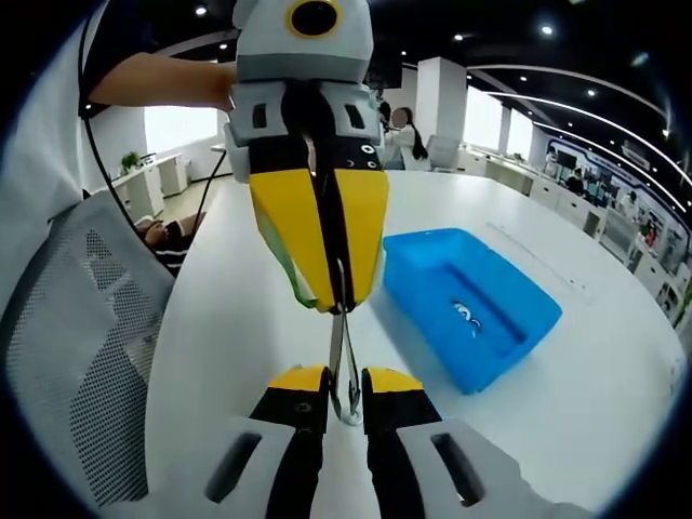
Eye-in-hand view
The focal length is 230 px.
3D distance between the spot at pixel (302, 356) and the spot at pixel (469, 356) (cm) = 12.8
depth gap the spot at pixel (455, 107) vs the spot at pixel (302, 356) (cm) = 308.4
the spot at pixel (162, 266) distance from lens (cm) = 22.8
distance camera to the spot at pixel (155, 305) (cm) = 20.1
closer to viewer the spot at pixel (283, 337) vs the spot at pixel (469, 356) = spot at pixel (469, 356)
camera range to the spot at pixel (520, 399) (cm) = 12.6
